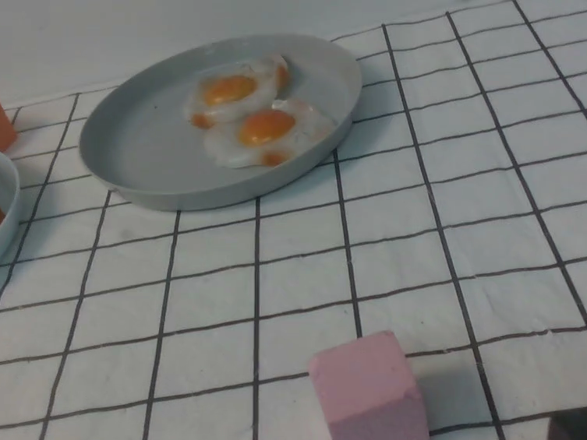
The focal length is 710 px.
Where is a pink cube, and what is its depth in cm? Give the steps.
Location: (373, 401)
Opposite edges: (324, 417), (418, 386)
Span in the image = sqrt((418 - 324)**2 + (417 - 386)**2) = 99 px
True span ~ 3.4 cm
Depth = focal length * true span / span in the image = 710 * 3.4 / 99 = 24.4 cm
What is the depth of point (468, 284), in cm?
32.5
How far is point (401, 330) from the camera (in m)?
0.314
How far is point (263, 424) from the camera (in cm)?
29.4
